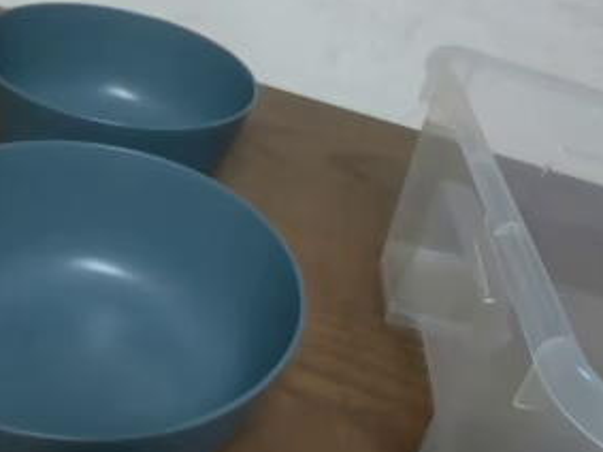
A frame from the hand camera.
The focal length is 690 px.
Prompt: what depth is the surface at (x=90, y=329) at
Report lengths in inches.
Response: 12.5 inches.

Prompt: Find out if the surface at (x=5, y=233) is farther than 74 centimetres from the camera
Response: Nope.

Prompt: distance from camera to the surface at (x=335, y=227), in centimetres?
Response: 45.4 centimetres.

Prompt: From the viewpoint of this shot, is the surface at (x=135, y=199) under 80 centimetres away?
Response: Yep.

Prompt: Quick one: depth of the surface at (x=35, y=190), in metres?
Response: 0.321 metres.

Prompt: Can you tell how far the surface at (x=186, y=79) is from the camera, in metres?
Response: 0.476 metres.

